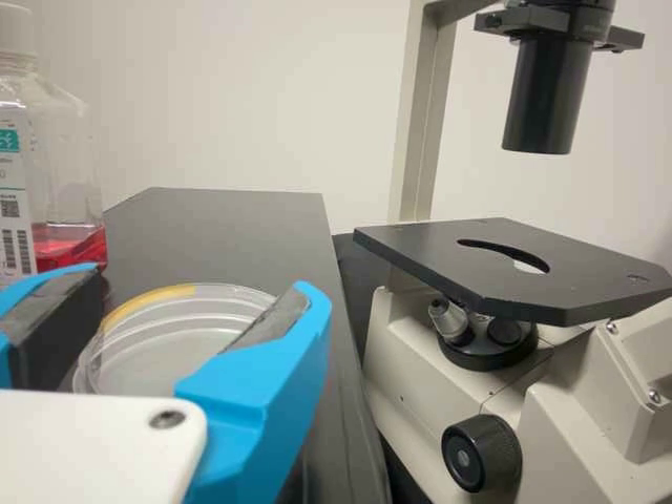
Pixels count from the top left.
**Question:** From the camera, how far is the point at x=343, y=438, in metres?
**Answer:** 0.180

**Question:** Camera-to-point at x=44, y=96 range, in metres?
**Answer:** 0.262

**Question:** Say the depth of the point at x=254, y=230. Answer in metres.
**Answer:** 0.472

